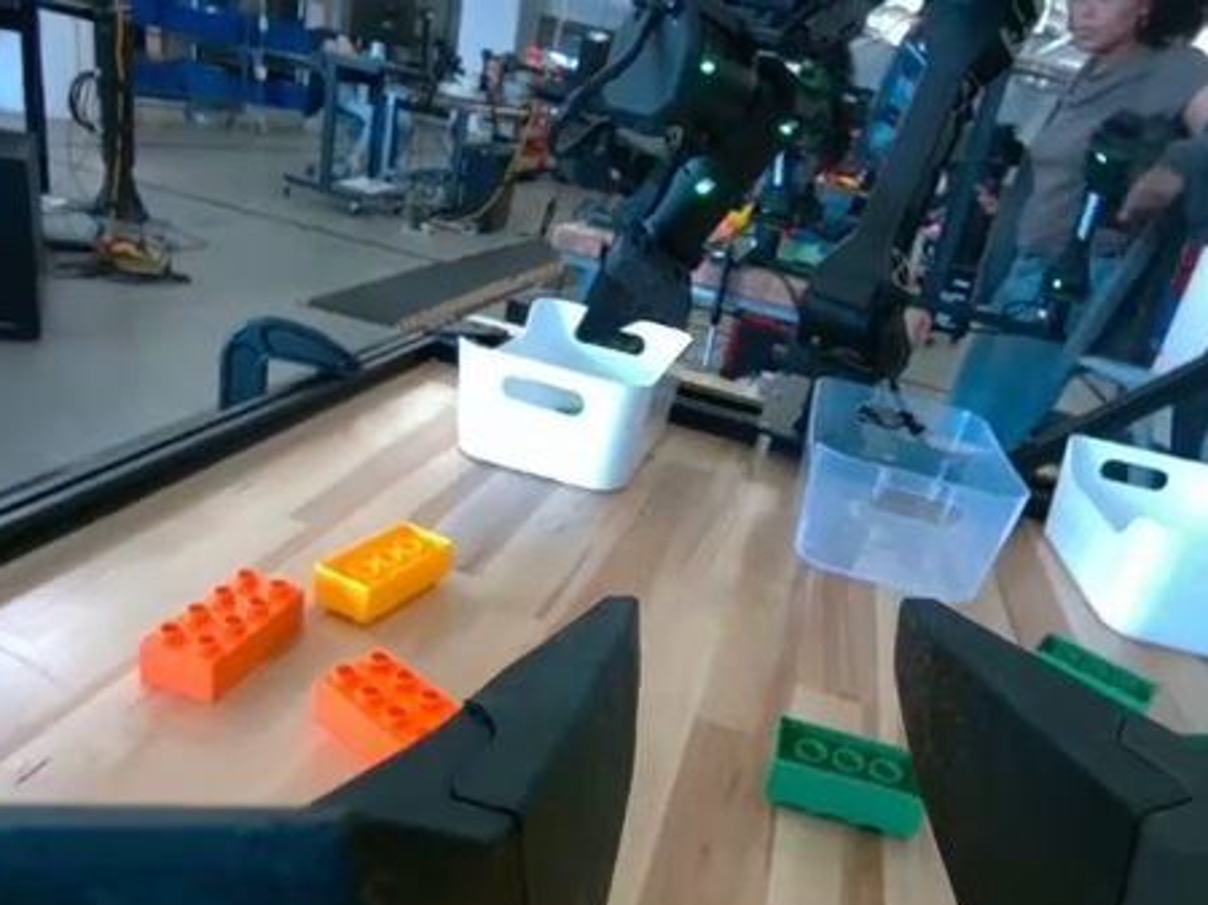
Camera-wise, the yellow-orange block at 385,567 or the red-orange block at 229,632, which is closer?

The red-orange block.

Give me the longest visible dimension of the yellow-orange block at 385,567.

0.069 m.

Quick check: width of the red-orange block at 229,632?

0.037 m.

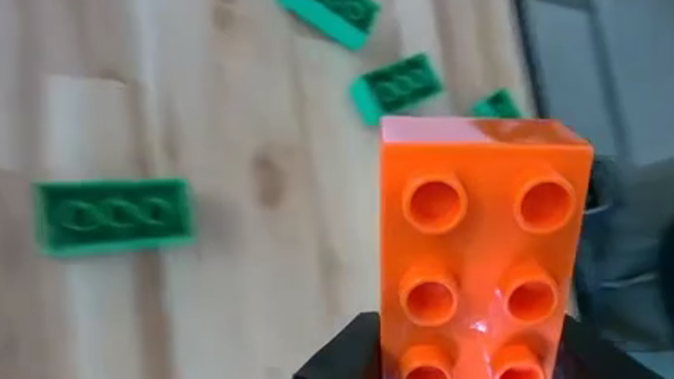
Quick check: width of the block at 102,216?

0.034 m.

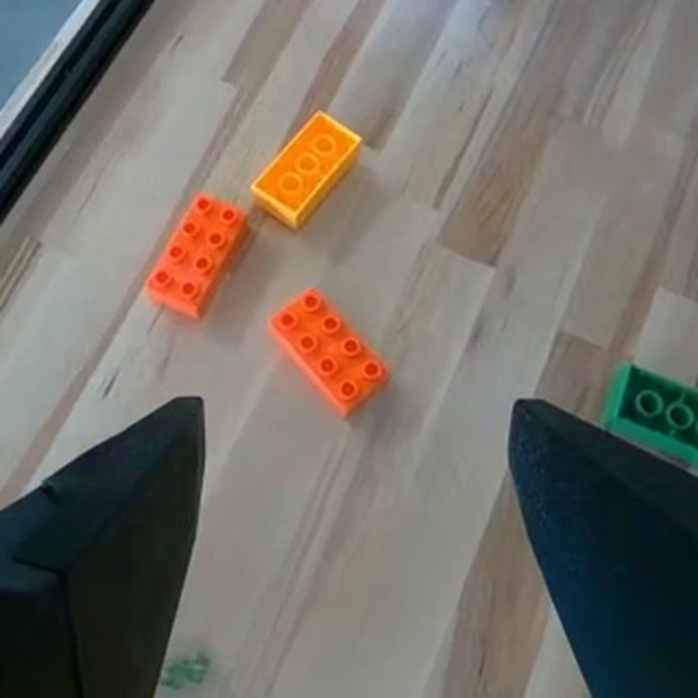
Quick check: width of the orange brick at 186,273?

0.035 m.

